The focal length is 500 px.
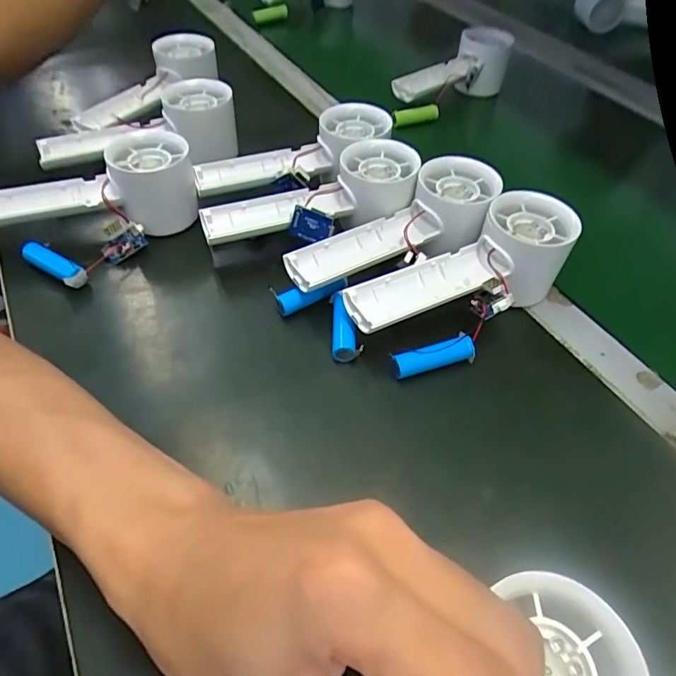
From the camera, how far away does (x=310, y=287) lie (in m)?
0.310

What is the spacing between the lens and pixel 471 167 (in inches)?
14.14

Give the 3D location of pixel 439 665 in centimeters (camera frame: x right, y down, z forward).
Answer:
(2.3, 7.4, 11.2)

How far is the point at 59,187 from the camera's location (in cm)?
36.4

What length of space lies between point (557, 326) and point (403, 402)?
0.127 metres

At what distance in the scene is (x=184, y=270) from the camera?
1.178ft

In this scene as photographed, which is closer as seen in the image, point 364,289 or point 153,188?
point 364,289

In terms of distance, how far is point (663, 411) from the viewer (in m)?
0.295

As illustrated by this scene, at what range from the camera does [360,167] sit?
363 mm

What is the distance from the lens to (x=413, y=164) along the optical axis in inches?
14.32

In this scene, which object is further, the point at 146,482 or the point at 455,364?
the point at 455,364

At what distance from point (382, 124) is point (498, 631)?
37.2cm

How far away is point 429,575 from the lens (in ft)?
0.424

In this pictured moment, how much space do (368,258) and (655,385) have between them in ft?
0.642

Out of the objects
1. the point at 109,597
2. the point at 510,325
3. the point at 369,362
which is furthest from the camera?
the point at 510,325

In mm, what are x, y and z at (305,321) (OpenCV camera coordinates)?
(-22, -11, 329)

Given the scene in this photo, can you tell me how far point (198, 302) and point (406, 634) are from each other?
0.270 meters

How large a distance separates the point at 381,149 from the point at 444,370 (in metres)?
0.178

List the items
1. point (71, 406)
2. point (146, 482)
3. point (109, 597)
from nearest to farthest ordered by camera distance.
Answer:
point (109, 597) < point (146, 482) < point (71, 406)

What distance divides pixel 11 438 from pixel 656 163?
1.749 meters

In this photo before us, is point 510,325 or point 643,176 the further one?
point 643,176

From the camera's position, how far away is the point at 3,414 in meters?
0.204

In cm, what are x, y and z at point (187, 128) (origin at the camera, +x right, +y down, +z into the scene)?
(-13.6, -19.0, 45.3)
